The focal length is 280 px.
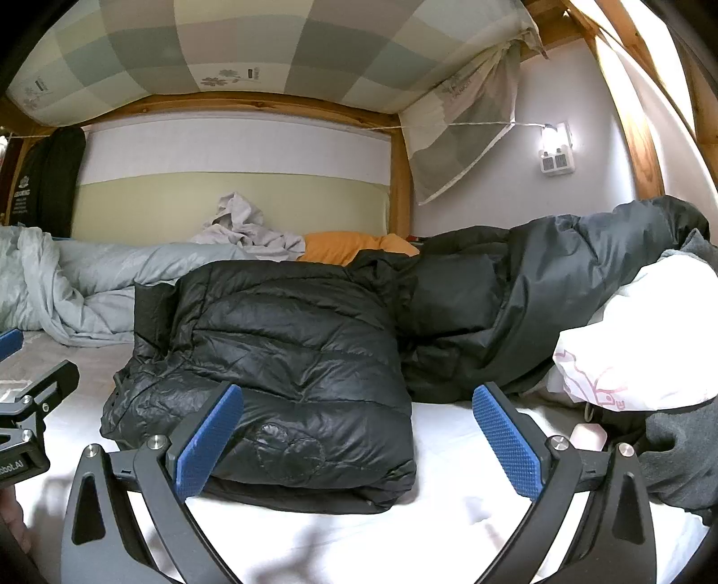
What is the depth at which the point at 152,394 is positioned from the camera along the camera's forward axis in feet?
0.473

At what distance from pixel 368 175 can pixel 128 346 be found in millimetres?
1102

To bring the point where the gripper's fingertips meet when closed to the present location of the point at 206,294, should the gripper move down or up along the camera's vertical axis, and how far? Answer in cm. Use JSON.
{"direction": "up", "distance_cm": 4.4}

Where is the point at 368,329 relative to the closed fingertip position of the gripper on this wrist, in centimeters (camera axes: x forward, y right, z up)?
(10.8, 0.8, 1.4)

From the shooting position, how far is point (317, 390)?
183 mm

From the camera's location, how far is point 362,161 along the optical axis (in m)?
1.112

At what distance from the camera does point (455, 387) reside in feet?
1.051

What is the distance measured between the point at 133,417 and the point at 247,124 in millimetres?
1151

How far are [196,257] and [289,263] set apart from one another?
1.525 ft

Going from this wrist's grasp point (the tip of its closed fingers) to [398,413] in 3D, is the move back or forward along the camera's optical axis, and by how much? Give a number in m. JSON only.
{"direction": "forward", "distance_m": 0.053}

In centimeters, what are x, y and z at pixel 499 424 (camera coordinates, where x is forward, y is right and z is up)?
(8.3, 5.1, -4.3)

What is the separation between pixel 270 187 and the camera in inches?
38.65

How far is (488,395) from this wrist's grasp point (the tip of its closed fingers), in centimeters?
6.0

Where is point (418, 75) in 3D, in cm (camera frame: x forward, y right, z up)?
(67.4, 19.8, 75.9)

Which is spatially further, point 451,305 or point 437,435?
point 451,305

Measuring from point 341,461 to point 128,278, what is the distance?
70.9 cm

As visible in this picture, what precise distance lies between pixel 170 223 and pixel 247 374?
0.990 m

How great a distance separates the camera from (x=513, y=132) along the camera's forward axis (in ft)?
1.992

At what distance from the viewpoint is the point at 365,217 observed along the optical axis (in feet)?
3.787

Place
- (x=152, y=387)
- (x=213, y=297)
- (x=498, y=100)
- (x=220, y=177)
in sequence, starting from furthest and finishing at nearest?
(x=220, y=177) > (x=498, y=100) > (x=213, y=297) > (x=152, y=387)

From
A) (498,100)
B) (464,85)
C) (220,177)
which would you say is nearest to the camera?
(498,100)

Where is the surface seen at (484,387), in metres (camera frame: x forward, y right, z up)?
(0.102, 0.052, -0.035)

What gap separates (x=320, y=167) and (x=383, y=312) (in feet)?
3.209

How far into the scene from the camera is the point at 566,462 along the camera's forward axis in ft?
0.169

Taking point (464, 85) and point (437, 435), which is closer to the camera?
point (437, 435)

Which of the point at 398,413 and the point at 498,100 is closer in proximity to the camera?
the point at 398,413

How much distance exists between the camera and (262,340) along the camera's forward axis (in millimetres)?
195
